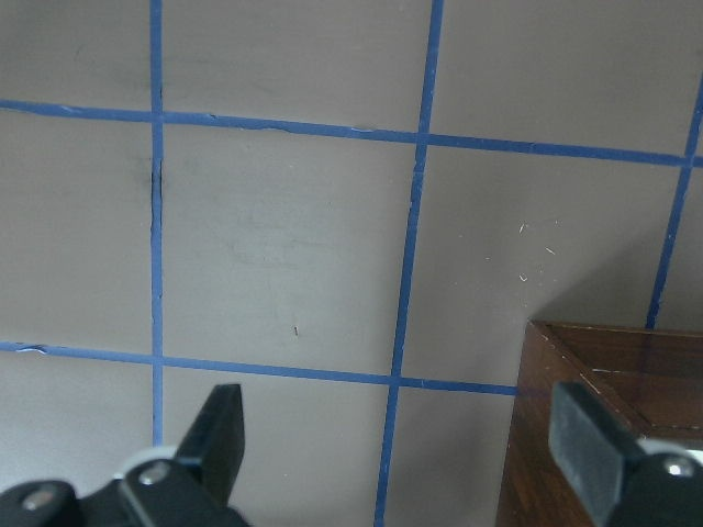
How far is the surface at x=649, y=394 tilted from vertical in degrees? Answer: 1 degree.
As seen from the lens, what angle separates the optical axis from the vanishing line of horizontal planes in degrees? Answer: 77 degrees.
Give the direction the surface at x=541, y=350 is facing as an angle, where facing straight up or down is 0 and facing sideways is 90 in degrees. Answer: 89 degrees.
